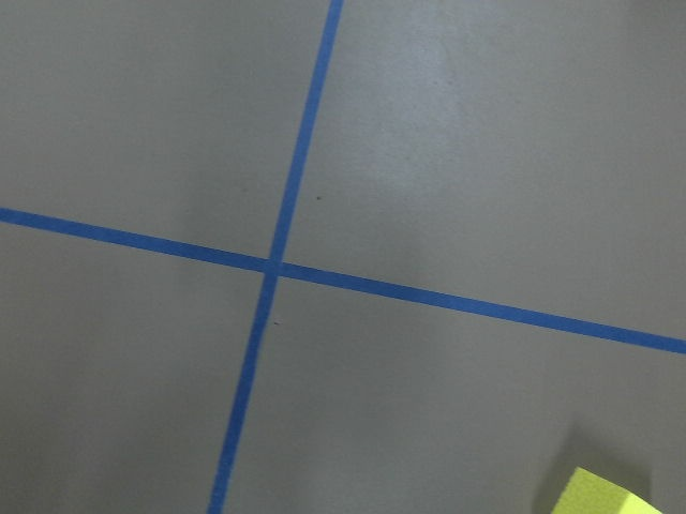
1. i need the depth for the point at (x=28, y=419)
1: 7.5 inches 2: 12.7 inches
2
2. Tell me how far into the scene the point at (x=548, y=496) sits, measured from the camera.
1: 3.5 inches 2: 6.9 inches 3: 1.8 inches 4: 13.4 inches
4
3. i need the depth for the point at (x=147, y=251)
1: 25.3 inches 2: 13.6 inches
2
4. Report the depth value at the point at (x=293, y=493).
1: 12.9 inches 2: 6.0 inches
1
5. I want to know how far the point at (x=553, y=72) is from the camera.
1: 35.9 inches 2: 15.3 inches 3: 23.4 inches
2
